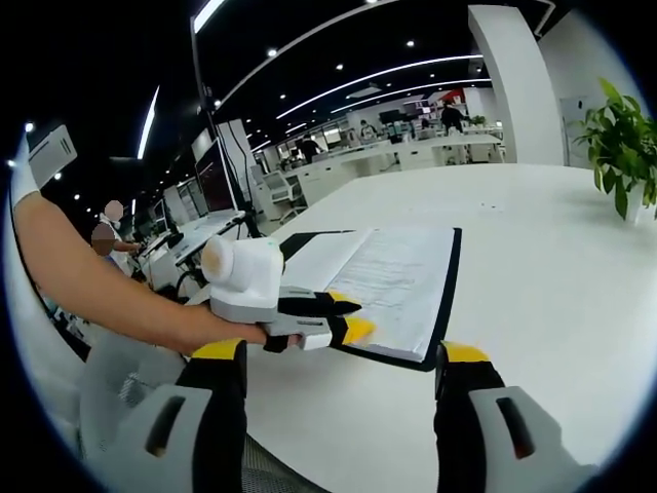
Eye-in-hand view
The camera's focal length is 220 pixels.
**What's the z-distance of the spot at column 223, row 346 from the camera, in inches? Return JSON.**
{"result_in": 5}

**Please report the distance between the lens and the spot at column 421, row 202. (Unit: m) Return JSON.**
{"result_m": 0.59}

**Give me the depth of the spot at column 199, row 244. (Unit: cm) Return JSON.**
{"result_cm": 51}

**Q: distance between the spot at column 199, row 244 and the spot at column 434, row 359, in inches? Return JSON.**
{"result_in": 23}

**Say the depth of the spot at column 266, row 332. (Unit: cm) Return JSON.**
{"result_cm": 19}

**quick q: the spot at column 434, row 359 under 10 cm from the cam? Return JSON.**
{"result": false}

